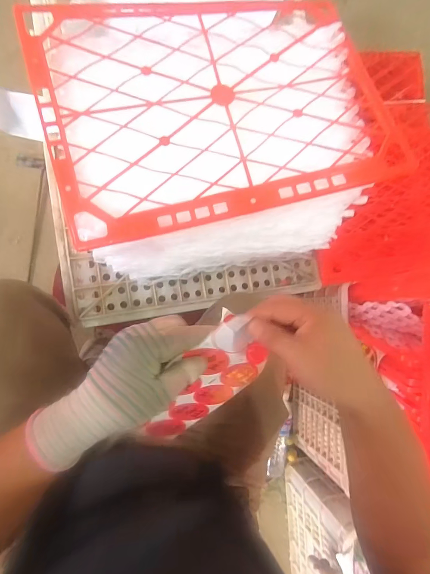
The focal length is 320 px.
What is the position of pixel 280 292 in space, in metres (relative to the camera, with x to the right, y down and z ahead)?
(0.133, 0.011, 0.662)

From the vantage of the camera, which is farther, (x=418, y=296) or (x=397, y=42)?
(x=397, y=42)

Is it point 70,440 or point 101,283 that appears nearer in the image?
point 70,440

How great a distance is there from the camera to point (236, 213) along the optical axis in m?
0.381

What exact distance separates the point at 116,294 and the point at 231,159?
34.1 centimetres

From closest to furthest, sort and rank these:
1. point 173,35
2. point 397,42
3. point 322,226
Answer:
point 173,35, point 322,226, point 397,42

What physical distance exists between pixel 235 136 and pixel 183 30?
14.9cm

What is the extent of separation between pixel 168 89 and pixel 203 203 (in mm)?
142

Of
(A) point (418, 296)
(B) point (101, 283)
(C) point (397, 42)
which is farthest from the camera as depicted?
(C) point (397, 42)

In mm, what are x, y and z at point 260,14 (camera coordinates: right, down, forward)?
(58, -355, 423)

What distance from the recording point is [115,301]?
0.592 m

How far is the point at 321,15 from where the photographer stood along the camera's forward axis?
1.443 feet

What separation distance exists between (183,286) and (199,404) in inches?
11.66

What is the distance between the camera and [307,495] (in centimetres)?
82.0

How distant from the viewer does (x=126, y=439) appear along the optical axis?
1.442 feet

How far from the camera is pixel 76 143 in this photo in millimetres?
346

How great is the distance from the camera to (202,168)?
1.213ft

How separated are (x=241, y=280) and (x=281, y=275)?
87 millimetres

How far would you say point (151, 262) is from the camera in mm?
502

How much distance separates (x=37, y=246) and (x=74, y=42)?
582 mm

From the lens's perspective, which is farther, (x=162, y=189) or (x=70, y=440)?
(x=162, y=189)

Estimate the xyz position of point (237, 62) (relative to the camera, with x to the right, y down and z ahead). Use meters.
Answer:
(0.027, -0.279, 0.402)

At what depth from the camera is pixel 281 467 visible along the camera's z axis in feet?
2.947
